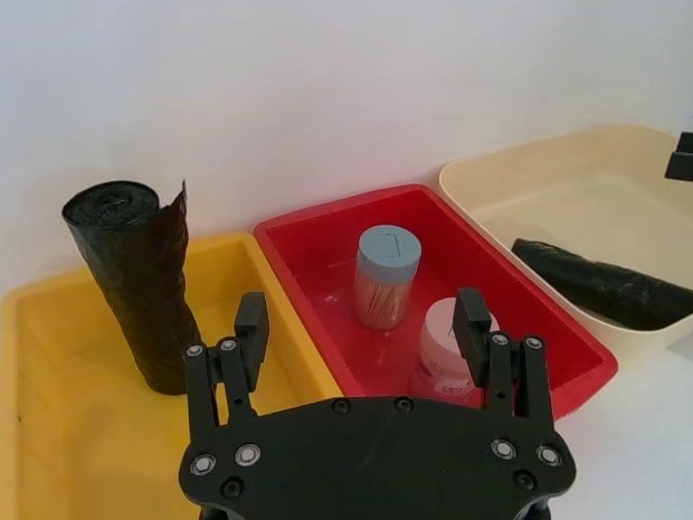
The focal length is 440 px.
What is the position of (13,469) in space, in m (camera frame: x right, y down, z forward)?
(-0.171, 0.108, 0.225)

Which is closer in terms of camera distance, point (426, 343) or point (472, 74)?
point (426, 343)

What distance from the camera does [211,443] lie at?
4.02 inches

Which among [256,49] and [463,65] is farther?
[463,65]

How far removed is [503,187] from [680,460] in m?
0.314

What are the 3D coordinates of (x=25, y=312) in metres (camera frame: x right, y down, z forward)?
(-0.226, 0.037, 0.309)

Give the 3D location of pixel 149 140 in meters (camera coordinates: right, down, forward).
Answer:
(-0.139, -0.084, 0.311)

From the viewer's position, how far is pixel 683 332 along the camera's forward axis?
336mm

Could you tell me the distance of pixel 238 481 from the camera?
0.315 ft

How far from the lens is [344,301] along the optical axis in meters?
0.412

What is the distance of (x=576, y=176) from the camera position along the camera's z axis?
57.4 cm

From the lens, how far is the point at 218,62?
0.300 meters

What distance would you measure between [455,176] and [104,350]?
37.0 cm

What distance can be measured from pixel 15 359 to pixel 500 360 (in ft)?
0.939

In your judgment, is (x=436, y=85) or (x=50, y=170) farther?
(x=436, y=85)

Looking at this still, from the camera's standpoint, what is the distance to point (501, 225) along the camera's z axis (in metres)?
0.511

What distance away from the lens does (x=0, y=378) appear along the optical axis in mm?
260

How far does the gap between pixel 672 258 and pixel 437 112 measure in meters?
0.317

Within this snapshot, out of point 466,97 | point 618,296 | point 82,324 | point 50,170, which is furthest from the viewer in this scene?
point 466,97

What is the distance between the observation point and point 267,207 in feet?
1.290

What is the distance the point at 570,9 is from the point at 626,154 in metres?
0.248

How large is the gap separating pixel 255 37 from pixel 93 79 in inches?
4.20

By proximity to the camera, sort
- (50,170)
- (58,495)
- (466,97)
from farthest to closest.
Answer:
(466,97) > (50,170) > (58,495)
